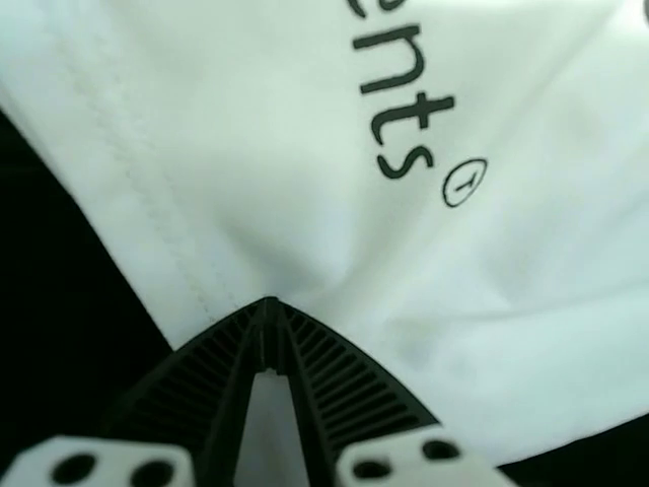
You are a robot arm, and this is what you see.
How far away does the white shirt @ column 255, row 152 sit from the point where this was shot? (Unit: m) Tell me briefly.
It's about 0.131 m away.
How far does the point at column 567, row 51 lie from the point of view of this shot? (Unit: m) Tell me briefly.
Depth: 0.138 m.
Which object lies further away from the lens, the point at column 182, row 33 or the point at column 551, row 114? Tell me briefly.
It's the point at column 551, row 114.
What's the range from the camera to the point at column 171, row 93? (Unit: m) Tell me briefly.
Roughly 0.126 m.
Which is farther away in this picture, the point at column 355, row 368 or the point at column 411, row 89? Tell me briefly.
The point at column 411, row 89, I'd say.
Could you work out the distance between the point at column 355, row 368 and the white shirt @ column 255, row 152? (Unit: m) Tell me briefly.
Estimated: 0.065 m.
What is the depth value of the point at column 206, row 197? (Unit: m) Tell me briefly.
It's roughly 0.133 m from the lens.
